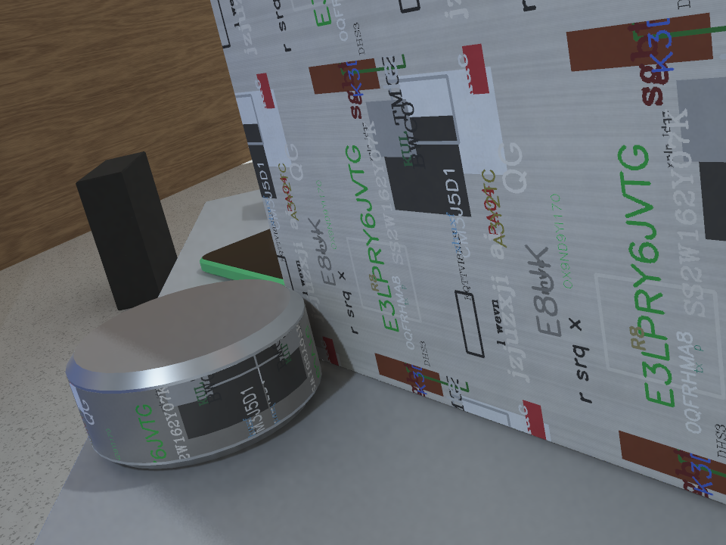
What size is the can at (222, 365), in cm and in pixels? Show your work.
Physical span ≈ 8.0 cm
Endpoints: (81, 414), (313, 334)
Span in the image = √((313 − 81)² + (414 − 334)²) = 245 px
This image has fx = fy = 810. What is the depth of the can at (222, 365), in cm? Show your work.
Distance = focal length × physical span / span in the image = 810 × 8.0 / 245 = 26.4 cm
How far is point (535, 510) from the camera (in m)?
0.20
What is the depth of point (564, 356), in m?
0.21
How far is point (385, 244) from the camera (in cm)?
25.4
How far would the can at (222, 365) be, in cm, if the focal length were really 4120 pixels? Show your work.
Distance = focal length × physical span / span in the image = 4120 × 8.0 / 245 = 134.5 cm
